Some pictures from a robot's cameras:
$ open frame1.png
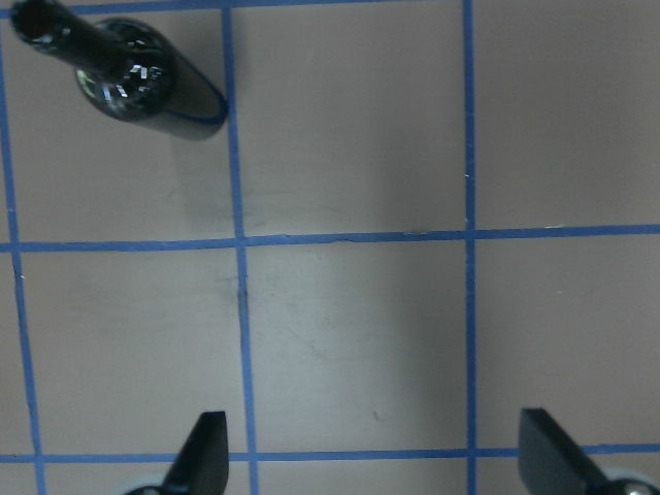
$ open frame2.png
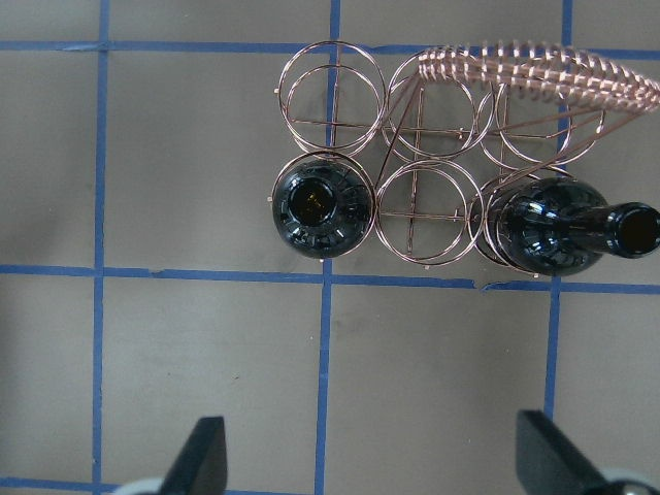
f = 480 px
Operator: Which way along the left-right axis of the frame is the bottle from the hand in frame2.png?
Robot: Right
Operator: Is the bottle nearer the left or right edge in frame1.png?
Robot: Left
